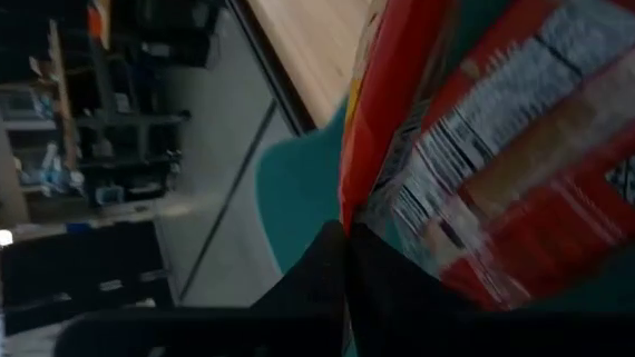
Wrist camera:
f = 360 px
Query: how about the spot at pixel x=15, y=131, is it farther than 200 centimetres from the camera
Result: yes
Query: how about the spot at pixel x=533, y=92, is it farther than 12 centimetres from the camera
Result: yes
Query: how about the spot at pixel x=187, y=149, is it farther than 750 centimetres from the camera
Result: no
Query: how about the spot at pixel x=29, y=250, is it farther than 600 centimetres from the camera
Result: no
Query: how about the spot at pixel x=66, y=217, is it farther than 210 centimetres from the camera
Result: yes
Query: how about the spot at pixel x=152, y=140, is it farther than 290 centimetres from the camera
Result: yes
